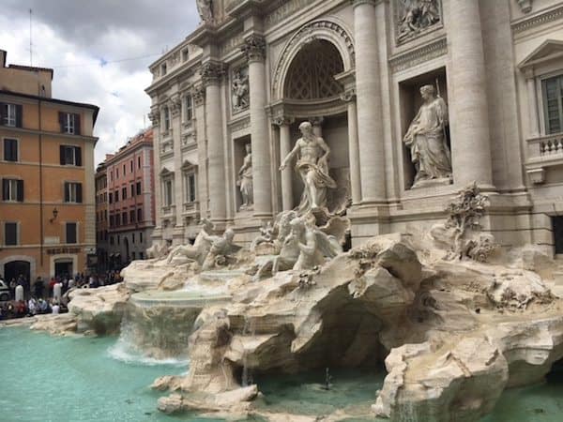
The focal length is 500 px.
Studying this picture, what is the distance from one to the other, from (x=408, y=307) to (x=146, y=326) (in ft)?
21.3

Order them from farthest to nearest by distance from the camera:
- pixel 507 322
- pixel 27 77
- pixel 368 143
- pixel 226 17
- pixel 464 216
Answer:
1. pixel 27 77
2. pixel 226 17
3. pixel 368 143
4. pixel 464 216
5. pixel 507 322

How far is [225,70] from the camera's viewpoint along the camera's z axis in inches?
885

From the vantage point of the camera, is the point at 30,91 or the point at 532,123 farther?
the point at 30,91

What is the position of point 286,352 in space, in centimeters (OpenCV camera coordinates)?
(10, 272, 972)

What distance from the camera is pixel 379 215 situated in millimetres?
14703

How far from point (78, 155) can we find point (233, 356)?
86.3 feet

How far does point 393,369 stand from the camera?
7.18m

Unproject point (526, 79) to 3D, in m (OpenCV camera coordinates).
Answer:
(6.10, -3.28, 12.55)

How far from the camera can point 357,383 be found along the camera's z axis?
30.9 ft

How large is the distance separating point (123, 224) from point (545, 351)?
42726 millimetres

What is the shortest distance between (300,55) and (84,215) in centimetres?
1943

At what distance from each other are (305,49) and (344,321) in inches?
462

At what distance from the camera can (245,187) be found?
70.1 ft

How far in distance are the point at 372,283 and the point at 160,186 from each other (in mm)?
21755

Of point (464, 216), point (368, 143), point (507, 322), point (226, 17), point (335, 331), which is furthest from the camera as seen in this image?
point (226, 17)

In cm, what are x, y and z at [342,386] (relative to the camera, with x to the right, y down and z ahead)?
(112, 321, 922)

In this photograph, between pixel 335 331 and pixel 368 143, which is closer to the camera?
pixel 335 331

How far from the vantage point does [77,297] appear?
17.3m

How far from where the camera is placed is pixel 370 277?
343 inches

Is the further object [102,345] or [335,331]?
[102,345]

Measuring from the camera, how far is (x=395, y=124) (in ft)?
49.5

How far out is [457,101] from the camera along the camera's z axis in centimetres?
1302
